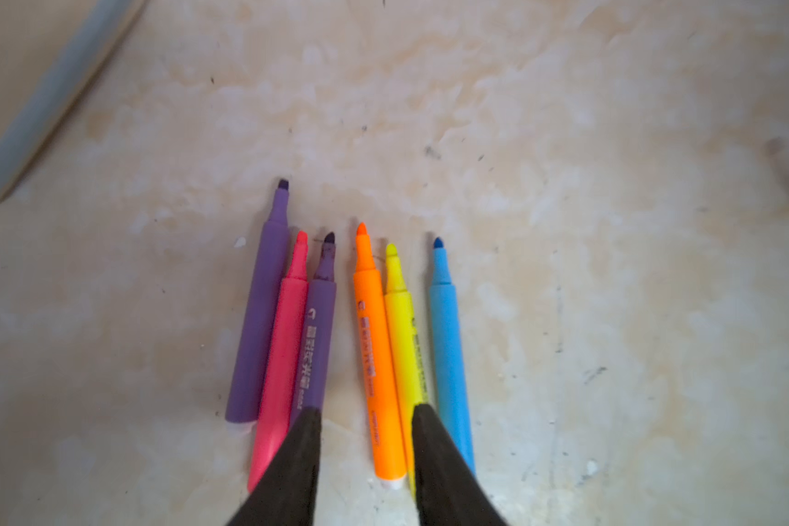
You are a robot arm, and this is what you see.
**To line the hand up with the pink pen at 272,425, how far left or right, and how far up or down?
(1) 4.3 cm to the left, then 4.7 cm up (2) 4.3 cm to the right, then 4.7 cm up (3) 4.3 cm to the left, then 4.7 cm down (4) 4.3 cm to the right, then 4.7 cm down**
(3) 4.3 cm to the left, then 4.7 cm down

**For the next grasp on the purple pen at 242,410, shift left or shift right?
(1) left (2) right**
(1) left

**Estimate the straight-line distance from the gripper tips to the orange plastic marker pen at 382,403.
(1) 40.9 cm (2) 21.4 cm (3) 5.9 cm (4) 11.2 cm**
(3) 5.9 cm

**Report the distance the purple pen at 242,410 lies ahead of the fingertips along the gripper's heading.
(1) 3.5 cm (2) 2.4 cm**
(1) 3.5 cm

